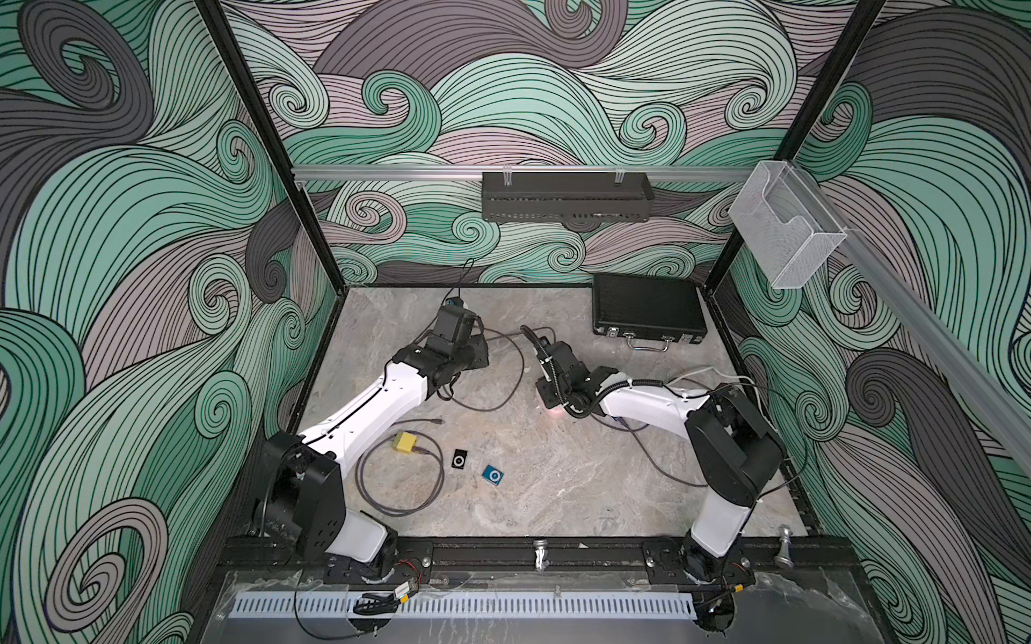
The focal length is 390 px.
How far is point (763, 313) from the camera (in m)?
1.038
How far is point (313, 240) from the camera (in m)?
1.109
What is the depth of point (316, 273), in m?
1.150
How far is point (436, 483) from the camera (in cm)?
84.7
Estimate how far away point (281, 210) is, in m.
0.968
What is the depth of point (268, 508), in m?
0.440
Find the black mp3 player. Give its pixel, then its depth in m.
(459, 456), 0.875 m
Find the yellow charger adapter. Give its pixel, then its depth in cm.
(406, 440), 89.1 cm
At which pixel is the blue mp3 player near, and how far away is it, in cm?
(493, 474), 85.2 cm
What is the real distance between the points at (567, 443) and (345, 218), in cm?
84.8
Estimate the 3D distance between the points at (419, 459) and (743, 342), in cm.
94.3
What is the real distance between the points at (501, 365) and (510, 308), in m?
0.208
